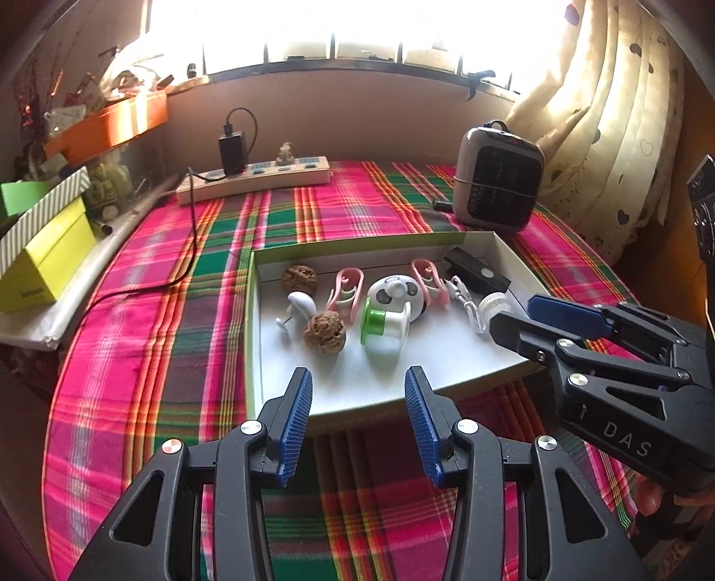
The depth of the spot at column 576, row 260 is 31.3 centimeters.
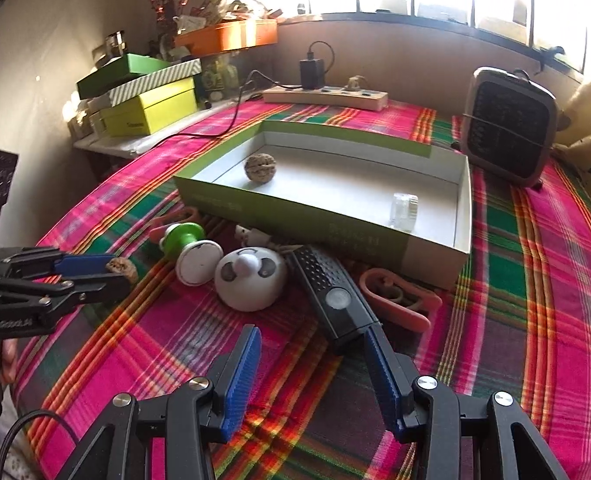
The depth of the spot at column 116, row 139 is 55.0 centimeters.
